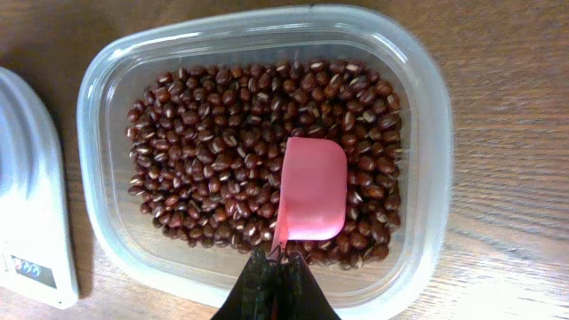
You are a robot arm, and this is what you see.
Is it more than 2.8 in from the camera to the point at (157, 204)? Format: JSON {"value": true}
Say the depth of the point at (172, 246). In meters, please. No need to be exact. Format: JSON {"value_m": 0.16}
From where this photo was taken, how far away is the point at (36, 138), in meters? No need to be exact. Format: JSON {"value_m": 0.24}
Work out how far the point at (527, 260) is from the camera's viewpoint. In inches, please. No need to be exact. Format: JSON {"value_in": 6}
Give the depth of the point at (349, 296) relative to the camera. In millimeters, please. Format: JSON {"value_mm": 174}
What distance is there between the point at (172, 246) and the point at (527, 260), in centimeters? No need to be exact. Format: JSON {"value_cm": 19}
